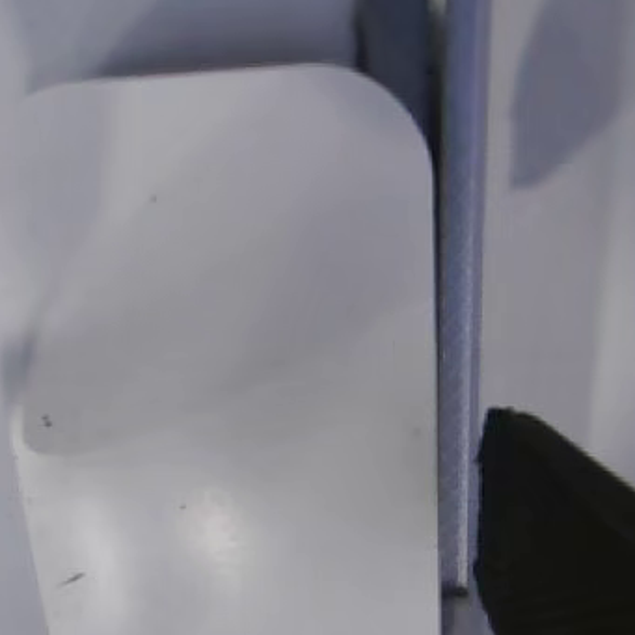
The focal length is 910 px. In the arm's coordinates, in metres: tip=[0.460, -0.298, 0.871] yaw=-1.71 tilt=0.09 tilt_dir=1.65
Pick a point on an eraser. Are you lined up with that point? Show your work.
Eraser: at (224, 406)
Spot straight below the gripper: (216, 426)
Gap right in the picture ≈ 0.002 m
Gap up in the picture ≈ 0.003 m
Picture right, in the arm's axes = (cos(yaw), sin(yaw)) = (cos(-1.71), sin(-1.71)) = (-0.139, -0.990)
Picture up, in the arm's axes = (-sin(yaw), cos(yaw)) = (0.990, -0.139)
Move = gap right · picture right + gap up · picture up = 0.002 · (-0.139, -0.990) + 0.003 · (0.990, -0.139) = (0.003, -0.002) m
New position = tip + move = (0.460, -0.298) + (0.003, -0.002) = (0.463, -0.300) m
Distance to move = √(0.003² + (-0.002)²) = 0.004 m
Lined up (within 0.02 m)? 0.004 < 0.02, so yes
